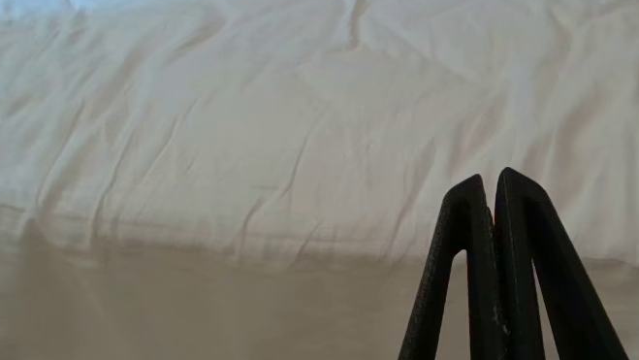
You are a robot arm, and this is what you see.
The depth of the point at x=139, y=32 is 60.3 centimeters.
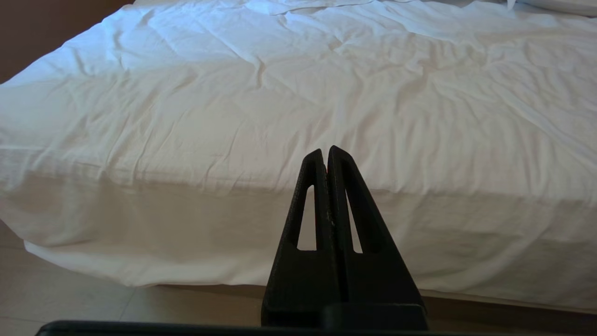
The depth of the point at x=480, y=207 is 39.2 centimeters.
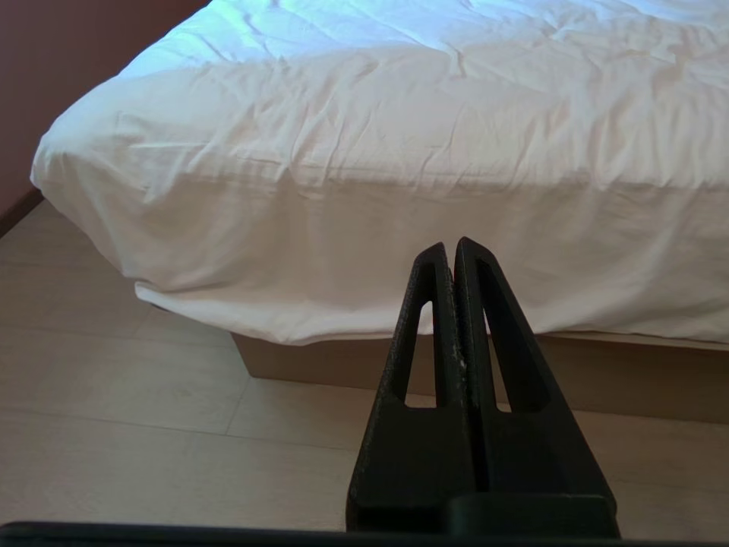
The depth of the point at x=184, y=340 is 113.9 centimeters.
